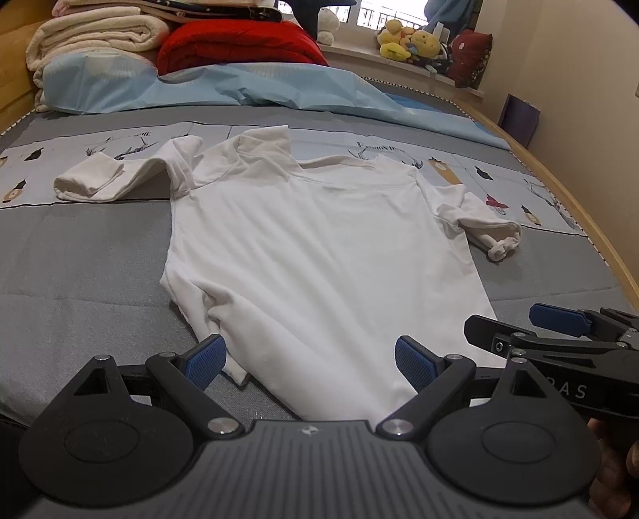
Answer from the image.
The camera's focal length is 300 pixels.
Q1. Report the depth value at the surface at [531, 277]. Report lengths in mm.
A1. 444 millimeters from the camera.

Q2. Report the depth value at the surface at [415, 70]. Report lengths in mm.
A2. 1245 millimeters from the camera.

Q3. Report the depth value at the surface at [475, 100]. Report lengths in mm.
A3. 1331 millimeters from the camera.

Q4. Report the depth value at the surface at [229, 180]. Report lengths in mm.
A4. 474 millimeters from the camera.

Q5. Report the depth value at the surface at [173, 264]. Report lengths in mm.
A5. 319 millimeters from the camera.

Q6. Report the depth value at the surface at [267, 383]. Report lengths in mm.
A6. 244 millimeters from the camera.

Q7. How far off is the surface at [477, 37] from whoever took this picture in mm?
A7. I'd estimate 1055 millimeters.

